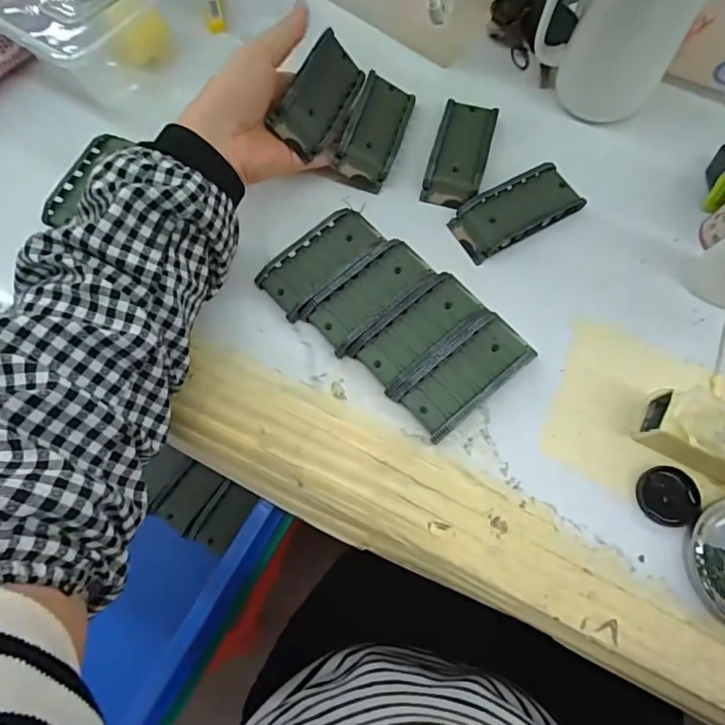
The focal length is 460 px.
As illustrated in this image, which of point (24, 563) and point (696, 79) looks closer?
point (24, 563)

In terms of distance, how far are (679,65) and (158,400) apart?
19.08 inches

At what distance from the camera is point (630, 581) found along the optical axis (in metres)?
0.28

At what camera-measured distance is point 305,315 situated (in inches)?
12.84

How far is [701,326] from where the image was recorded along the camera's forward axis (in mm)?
327

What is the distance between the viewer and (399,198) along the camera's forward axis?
36.7 centimetres

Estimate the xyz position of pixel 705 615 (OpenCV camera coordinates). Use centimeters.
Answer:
(20.0, 14.8, 26.8)

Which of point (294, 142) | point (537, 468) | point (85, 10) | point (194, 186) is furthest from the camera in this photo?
point (85, 10)

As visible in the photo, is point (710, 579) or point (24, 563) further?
point (710, 579)

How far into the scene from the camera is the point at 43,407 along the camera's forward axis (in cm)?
20.5

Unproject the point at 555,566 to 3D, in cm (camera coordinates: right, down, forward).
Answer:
(11.8, 12.5, 28.0)

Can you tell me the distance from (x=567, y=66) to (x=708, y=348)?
0.805 feet

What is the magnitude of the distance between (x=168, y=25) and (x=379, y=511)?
17.70 inches

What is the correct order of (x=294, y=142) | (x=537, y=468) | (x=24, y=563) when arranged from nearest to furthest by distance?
(x=24, y=563)
(x=537, y=468)
(x=294, y=142)

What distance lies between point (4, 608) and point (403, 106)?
397mm

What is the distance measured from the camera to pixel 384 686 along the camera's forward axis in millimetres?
290

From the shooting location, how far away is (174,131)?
0.28 meters

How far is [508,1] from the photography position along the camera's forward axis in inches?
15.46

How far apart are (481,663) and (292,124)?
560mm

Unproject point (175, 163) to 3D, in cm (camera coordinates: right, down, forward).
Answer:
(-11.0, -11.6, 26.9)

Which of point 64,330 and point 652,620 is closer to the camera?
point 64,330

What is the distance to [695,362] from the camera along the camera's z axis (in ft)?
1.05
